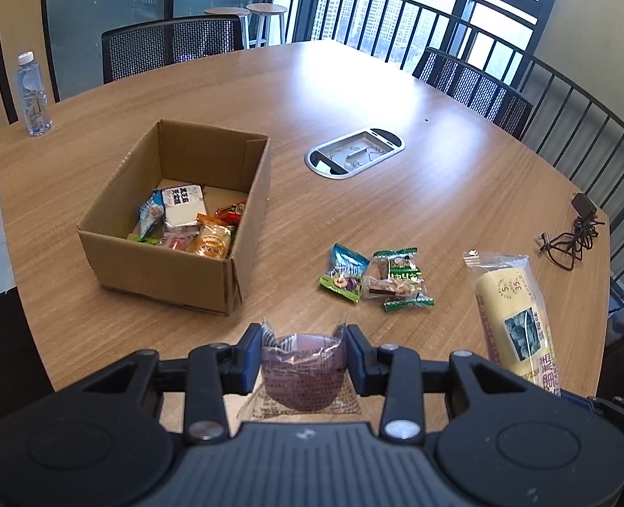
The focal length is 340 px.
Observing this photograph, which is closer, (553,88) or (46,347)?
(46,347)

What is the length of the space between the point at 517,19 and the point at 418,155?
153.1 centimetres

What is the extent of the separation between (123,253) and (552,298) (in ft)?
1.950

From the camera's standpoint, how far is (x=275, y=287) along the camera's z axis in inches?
14.54

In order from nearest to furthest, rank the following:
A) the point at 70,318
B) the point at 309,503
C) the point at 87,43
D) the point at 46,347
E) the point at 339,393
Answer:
the point at 309,503 < the point at 339,393 < the point at 46,347 < the point at 70,318 < the point at 87,43

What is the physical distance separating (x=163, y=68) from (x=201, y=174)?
532 mm

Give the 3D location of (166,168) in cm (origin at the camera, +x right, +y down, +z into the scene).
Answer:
(-19.9, -11.8, 42.2)

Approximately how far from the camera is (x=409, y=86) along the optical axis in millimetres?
898

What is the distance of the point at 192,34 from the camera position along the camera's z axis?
2.711 feet

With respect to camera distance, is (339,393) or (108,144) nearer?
(339,393)

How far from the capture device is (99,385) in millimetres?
72

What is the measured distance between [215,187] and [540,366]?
425 millimetres

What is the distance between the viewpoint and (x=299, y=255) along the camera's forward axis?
1.332 ft

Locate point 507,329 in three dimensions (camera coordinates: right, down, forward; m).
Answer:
(0.119, 0.046, 0.175)

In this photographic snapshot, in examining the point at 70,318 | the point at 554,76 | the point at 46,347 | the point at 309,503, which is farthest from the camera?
the point at 554,76

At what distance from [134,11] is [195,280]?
2116 millimetres

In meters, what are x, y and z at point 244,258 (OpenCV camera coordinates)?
(-0.063, 0.005, 0.311)

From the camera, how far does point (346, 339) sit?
13.6 centimetres

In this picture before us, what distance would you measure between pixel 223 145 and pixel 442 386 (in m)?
0.383

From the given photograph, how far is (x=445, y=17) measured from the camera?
1.407m

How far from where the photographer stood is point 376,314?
372 millimetres

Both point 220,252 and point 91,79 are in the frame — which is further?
point 91,79

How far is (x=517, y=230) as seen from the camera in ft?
1.763
